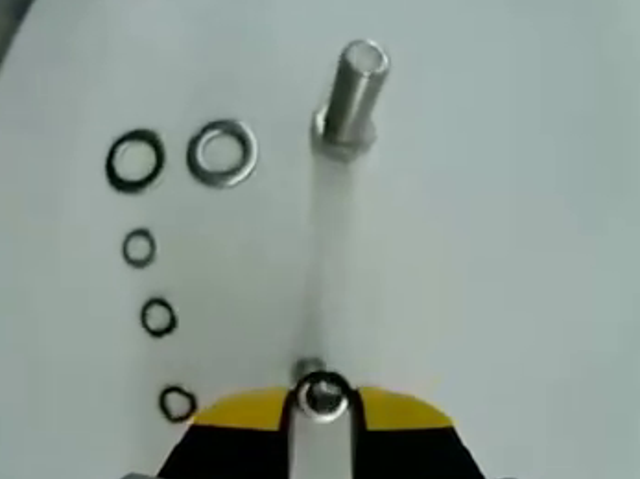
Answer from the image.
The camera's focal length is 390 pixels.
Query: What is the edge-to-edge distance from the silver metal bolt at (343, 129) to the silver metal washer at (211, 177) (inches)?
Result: 1
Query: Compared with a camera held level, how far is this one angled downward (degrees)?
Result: 77
